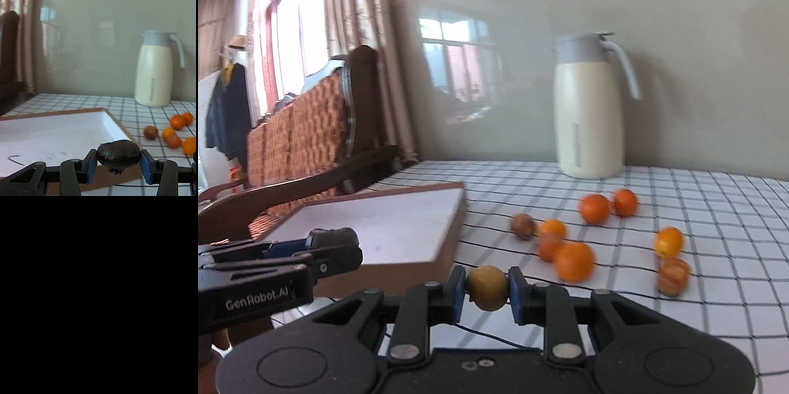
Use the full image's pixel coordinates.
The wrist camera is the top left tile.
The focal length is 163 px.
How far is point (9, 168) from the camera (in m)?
0.225
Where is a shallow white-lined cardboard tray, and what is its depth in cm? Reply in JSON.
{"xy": [31, 135], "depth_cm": 33.1}
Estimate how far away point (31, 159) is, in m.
0.258
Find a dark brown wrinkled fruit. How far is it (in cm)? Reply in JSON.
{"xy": [118, 153], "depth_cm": 13.1}
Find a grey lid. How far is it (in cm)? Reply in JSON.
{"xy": [156, 38], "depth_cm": 49.5}
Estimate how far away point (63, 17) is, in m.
0.599
